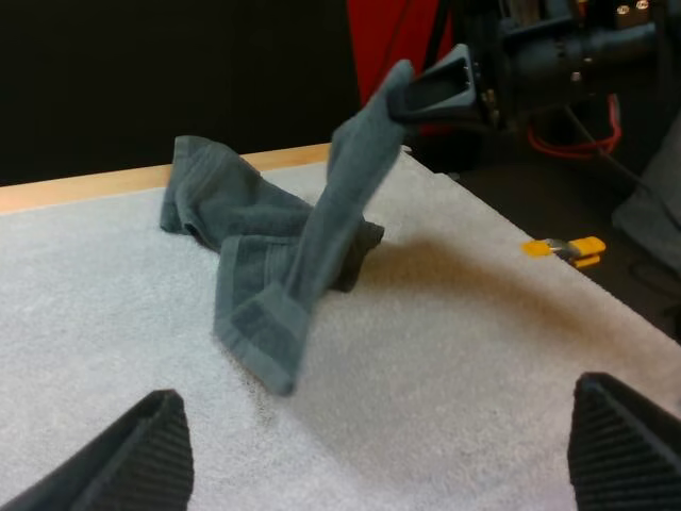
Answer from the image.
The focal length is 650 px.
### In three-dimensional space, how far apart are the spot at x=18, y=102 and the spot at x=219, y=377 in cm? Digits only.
57.0

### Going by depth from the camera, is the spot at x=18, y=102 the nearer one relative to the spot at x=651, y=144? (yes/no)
yes

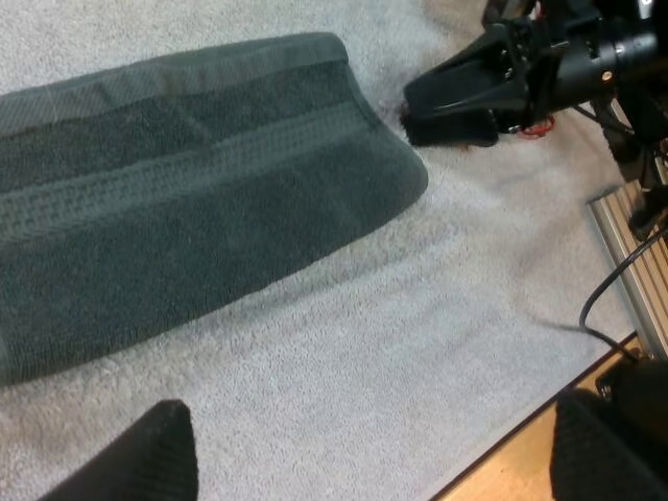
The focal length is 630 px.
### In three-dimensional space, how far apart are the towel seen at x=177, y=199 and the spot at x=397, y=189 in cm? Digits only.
15.8

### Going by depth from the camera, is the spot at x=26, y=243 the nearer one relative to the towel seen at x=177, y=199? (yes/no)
yes

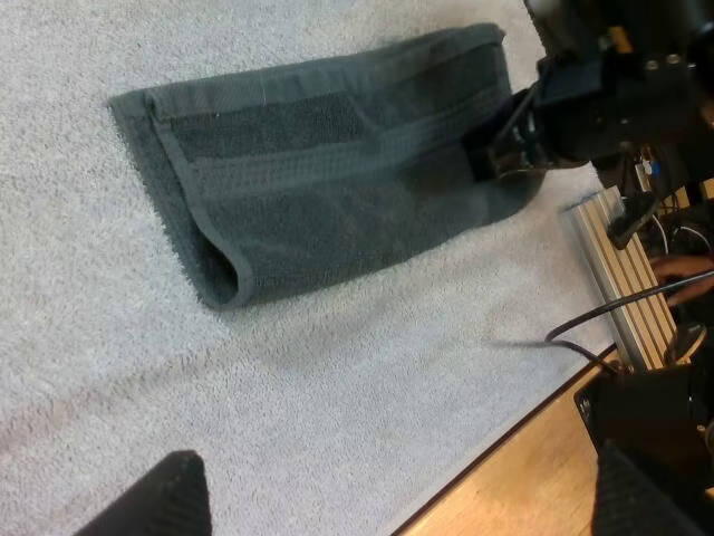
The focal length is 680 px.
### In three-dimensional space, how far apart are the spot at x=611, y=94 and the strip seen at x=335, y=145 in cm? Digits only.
16.6

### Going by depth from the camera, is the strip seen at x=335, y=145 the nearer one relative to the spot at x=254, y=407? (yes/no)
no

